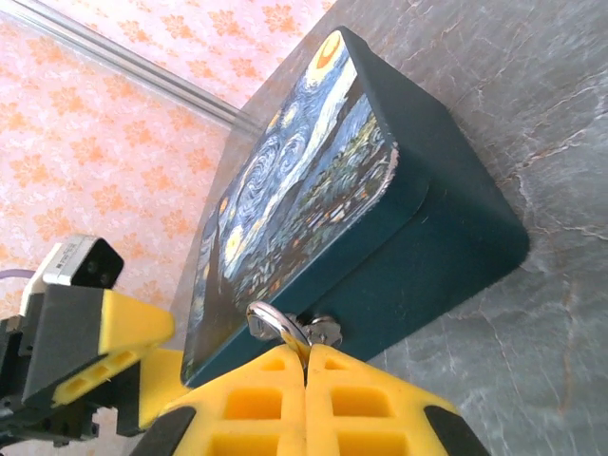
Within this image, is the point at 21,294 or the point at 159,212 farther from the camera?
the point at 159,212

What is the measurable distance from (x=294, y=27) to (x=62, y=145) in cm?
44.6

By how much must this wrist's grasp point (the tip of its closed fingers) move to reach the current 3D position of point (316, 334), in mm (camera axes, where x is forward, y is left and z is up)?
(64, -3, -12)

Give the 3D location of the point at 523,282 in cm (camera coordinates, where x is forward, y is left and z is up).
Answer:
(13.8, -8.1, -2.2)

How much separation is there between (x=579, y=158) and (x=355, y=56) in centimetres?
9.6

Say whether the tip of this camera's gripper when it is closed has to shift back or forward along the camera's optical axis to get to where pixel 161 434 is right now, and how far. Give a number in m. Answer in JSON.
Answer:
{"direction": "back", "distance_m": 0.036}

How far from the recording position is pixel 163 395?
263mm

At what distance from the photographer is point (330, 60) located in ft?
0.583

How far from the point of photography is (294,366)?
80mm

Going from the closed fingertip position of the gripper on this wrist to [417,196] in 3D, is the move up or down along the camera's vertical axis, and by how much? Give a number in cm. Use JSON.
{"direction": "up", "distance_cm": 4.4}

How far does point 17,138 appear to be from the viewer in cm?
61.0

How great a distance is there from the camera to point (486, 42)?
7.97 inches

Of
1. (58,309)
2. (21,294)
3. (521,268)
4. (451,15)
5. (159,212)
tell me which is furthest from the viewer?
(159,212)

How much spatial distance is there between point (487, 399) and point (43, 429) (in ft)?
0.718

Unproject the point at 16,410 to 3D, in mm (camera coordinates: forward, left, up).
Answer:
(168, 133, -85)

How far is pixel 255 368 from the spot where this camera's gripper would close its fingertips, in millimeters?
19

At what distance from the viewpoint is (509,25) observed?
192 millimetres

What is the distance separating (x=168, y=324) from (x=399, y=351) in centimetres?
12.3

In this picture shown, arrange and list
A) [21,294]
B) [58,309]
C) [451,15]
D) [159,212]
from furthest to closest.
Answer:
1. [159,212]
2. [21,294]
3. [451,15]
4. [58,309]

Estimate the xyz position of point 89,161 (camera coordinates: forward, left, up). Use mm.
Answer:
(660, 391, 113)

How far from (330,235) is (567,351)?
0.085m

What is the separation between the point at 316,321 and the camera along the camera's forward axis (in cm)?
15.4

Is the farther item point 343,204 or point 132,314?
point 132,314

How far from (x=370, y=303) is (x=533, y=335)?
0.058m

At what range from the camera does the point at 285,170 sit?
17.7 centimetres

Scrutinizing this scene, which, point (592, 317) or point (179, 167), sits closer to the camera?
point (592, 317)

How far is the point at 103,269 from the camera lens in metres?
0.278
